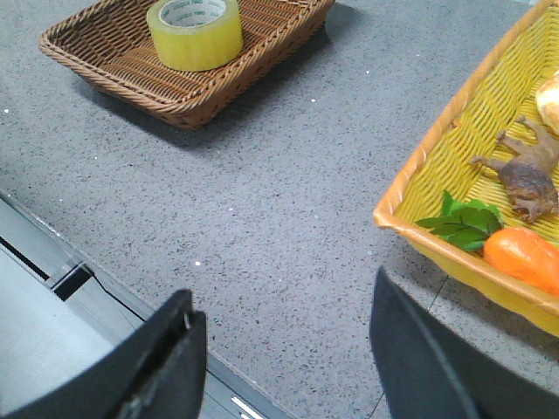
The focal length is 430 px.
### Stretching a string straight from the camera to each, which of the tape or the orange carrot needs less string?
The orange carrot.

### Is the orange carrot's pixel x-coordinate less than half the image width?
No.

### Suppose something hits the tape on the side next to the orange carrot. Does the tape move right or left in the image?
Left.

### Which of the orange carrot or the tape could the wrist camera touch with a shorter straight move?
The orange carrot.

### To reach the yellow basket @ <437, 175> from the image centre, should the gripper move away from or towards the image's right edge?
Towards.

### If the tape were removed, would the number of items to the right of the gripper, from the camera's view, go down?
No.

